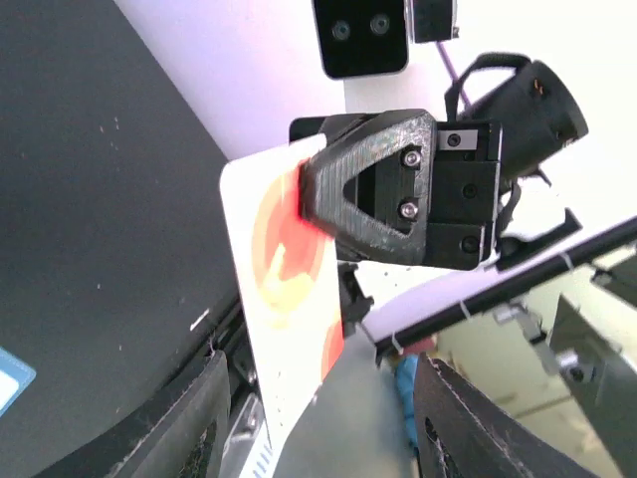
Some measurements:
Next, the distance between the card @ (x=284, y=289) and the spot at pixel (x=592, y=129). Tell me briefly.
Around 28.9 inches, point to point.

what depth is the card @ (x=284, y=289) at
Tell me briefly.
Around 4.4 inches.

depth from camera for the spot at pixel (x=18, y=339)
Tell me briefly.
Maybe 10.9 inches.

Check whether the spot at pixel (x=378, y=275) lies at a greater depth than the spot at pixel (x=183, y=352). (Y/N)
Y

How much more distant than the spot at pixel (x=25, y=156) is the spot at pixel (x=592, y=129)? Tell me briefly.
Close to 11.3 inches.

